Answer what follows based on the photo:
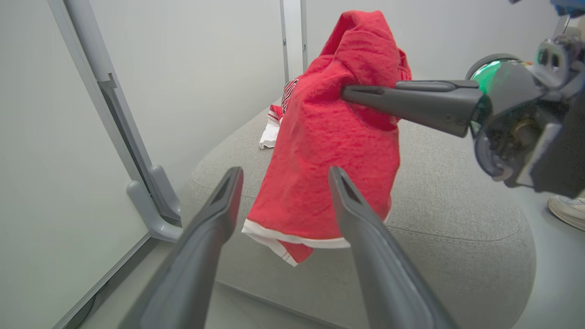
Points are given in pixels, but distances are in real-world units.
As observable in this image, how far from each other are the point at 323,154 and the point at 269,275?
292 millimetres

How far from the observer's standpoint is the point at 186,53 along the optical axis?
0.677 metres

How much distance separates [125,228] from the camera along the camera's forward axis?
0.562 m

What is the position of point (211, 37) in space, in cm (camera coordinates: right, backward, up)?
(-28.2, -76.6, 41.7)

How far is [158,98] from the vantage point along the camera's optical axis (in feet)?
2.019

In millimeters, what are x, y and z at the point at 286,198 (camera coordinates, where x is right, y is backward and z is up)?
(-4, -173, -32)

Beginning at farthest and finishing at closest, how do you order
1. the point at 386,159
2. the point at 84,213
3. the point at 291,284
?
the point at 84,213, the point at 291,284, the point at 386,159

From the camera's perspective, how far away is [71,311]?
1.474 feet

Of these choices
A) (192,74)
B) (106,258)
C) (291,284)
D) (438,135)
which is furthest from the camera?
(192,74)

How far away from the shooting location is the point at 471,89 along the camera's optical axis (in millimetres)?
127

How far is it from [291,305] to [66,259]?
0.477 metres

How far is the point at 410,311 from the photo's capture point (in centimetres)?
4.9

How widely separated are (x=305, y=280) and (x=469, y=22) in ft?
4.149

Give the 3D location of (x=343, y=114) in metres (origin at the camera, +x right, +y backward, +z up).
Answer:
(0.036, -0.157, 0.031)

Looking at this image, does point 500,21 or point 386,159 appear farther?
point 500,21

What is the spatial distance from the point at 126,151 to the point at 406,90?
636mm

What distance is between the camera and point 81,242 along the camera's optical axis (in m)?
0.465

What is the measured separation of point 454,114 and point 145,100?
0.674 m

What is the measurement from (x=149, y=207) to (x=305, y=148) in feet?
2.083

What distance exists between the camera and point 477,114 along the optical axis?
0.120 metres

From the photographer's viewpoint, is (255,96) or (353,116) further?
(255,96)

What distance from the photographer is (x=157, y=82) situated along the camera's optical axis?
0.603 metres

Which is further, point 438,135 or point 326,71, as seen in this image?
point 438,135
